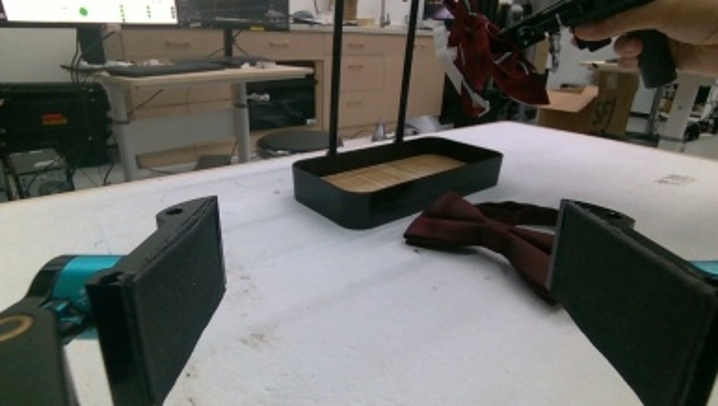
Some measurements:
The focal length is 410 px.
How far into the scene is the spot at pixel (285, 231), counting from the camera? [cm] 30 cm
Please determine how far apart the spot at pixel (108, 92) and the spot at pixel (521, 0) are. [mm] 2829 mm
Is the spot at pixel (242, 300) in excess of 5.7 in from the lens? yes
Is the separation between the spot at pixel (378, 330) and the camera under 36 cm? yes
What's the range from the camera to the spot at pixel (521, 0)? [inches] 118 in
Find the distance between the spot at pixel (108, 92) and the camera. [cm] 156 cm
